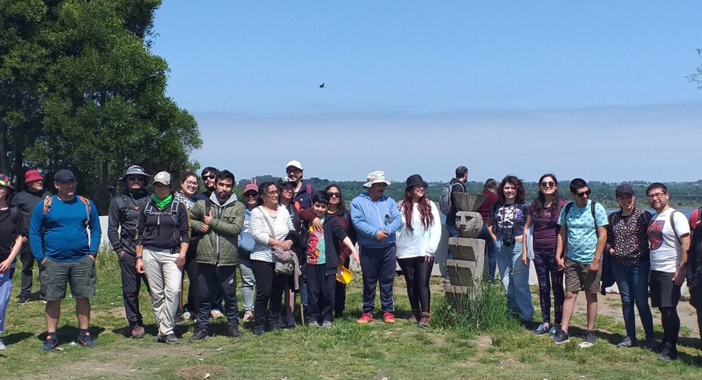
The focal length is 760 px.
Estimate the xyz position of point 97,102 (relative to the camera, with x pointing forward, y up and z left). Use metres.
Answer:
(23.73, 2.67, 7.72)

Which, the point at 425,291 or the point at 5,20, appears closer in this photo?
the point at 425,291

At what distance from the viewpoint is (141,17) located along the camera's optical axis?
27634 millimetres

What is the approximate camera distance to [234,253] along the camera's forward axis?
862cm

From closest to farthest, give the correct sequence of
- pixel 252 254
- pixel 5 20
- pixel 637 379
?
1. pixel 637 379
2. pixel 252 254
3. pixel 5 20

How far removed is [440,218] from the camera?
946cm

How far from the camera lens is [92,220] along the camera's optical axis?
27.1ft

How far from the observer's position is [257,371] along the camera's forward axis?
7056 millimetres

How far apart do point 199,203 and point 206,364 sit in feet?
6.30

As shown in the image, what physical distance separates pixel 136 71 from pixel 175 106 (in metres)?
1.74

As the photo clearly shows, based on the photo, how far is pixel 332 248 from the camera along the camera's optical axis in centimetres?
897

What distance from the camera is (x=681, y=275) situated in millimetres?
7208

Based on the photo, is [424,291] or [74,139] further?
[74,139]

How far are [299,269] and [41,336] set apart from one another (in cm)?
298

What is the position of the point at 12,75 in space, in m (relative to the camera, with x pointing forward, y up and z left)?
(22.04, 3.20, 9.49)

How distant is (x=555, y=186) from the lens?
27.4 feet

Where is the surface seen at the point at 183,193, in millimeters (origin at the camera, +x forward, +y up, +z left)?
(8689, -47, 1885)

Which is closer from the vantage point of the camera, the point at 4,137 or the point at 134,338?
the point at 134,338

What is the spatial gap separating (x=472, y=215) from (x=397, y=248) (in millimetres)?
1018

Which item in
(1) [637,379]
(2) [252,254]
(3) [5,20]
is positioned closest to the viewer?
(1) [637,379]

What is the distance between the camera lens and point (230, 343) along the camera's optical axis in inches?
329

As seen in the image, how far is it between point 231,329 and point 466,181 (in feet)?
16.4

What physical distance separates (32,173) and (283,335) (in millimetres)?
3367
